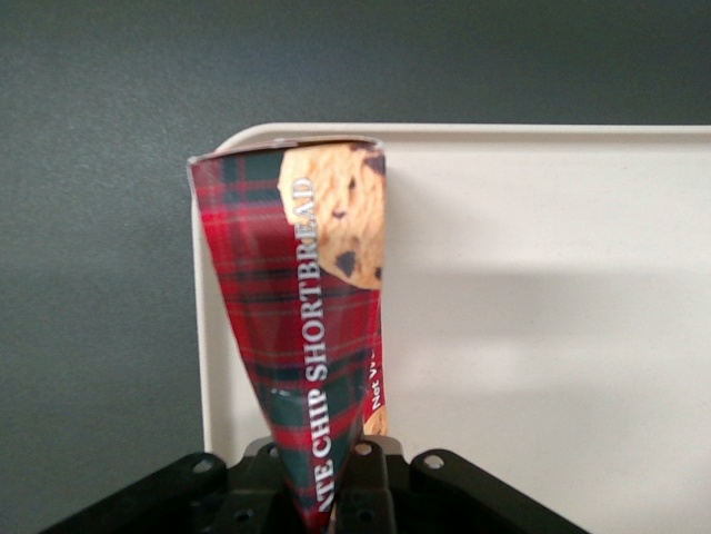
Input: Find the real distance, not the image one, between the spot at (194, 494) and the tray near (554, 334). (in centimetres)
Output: 15.3
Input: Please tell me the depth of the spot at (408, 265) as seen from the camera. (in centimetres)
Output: 18.0
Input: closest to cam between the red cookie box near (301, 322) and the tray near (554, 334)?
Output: red cookie box
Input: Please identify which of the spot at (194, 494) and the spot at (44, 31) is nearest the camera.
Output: spot at (194, 494)
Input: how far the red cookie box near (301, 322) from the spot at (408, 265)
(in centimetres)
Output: 9.7
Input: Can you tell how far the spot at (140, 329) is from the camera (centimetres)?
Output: 17.5
